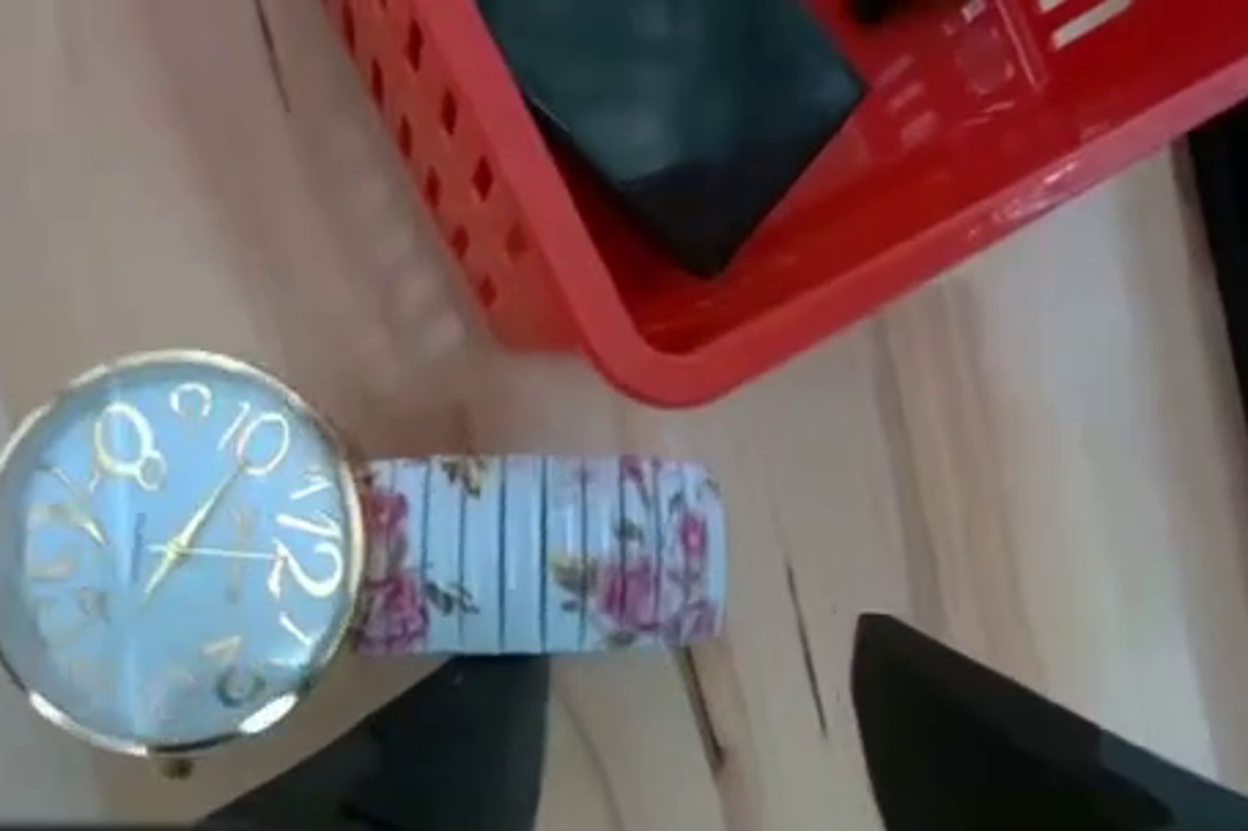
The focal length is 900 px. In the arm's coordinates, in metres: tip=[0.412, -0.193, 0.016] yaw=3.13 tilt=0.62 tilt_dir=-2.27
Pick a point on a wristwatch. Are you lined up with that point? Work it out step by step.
Wristwatch: pixel (300, 582)
Spot straight below the gripper: (613, 637)
Gap right in the picture ≈ -0.047 m
Gap up in the picture ≈ 0.007 m
Picture right, in the arm's axes = (cos(yaw), sin(yaw)) = (cos(3.13), sin(3.13)) = (-1.000, 0.012)
Picture up, in the arm's axes = (-sin(yaw), cos(yaw)) = (-0.012, -1.000)
Move = gap right × picture right + gap up × picture up = -0.047 × (-1.000, 0.012) + 0.007 × (-0.012, -1.000) = (0.047, -0.008) m
Target = tip + move = (0.412, -0.193) + (0.047, -0.008) = (0.459, -0.201) m
Length of the move = √(0.047² + (-0.008)²) = 0.048 m
Lined up (within 0.02 m)? 0.048 ≥ 0.02, so no
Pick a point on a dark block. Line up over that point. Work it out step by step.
Dark block: pixel (676, 111)
Spot straight below the gripper: (613, 637)
Gap right in the picture ≈ -0.004 m
Gap up in the picture ≈ 0.067 m
Picture right, in the arm's axes = (cos(yaw), sin(yaw)) = (cos(3.13), sin(3.13)) = (-1.000, 0.012)
Picture up, in the arm's axes = (-sin(yaw), cos(yaw)) = (-0.012, -1.000)
Move = gap right × picture right + gap up × picture up = -0.004 × (-1.000, 0.012) + 0.067 × (-0.012, -1.000) = (0.003, -0.067) m
Target = tip + move = (0.412, -0.193) + (0.003, -0.067) = (0.415, -0.260) m
Length of the move = √(0.003² + (-0.067)²) = 0.067 m
Lined up before moving (within 0.02 m)? 0.067 ≥ 0.02, so no
